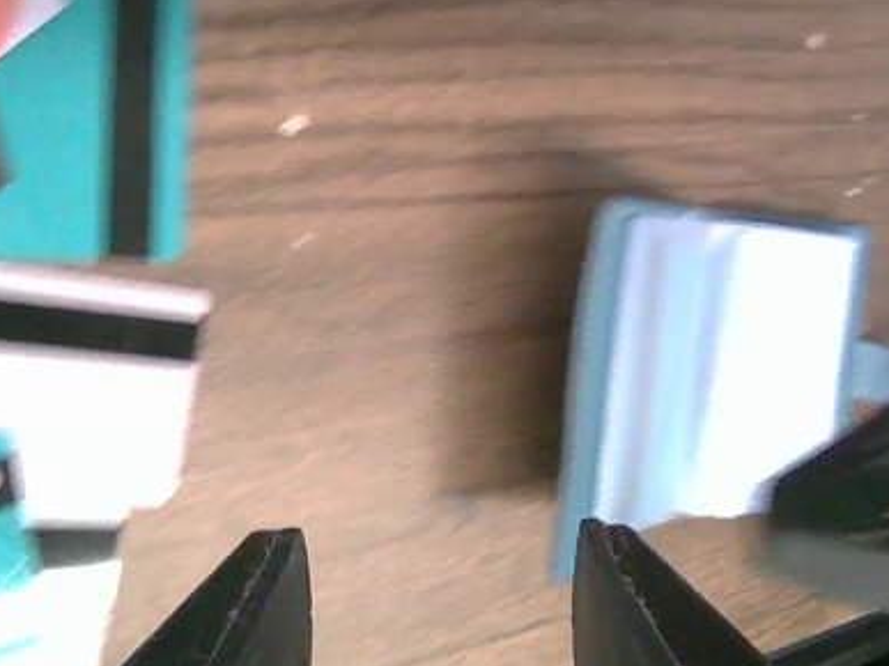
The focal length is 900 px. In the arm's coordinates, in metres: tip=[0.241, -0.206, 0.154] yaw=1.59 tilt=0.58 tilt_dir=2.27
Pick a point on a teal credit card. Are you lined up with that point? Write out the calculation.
Teal credit card: pixel (90, 95)
Where the gripper would land: (180, 348)
Error right in the image ≈ -0.019 m
Error up in the image ≈ 0.062 m
Image right, in the arm's axes = (cos(yaw), sin(yaw)) = (cos(1.59), sin(1.59)) = (-0.019, 1.000)
Image up, in the arm's axes = (-sin(yaw), cos(yaw)) = (-1.000, -0.019)
Move = error right × image right + error up × image up = -0.019 × (-0.019, 1.000) + 0.062 × (-1.000, -0.019) = (-0.062, -0.020) m
New position = tip + move = (0.241, -0.206) + (-0.062, -0.020) = (0.179, -0.226) m
Length of the move = √((-0.062)² + (-0.020)²) = 0.065 m
Lined up (within 0.02 m)? 0.065 ≥ 0.02, so no
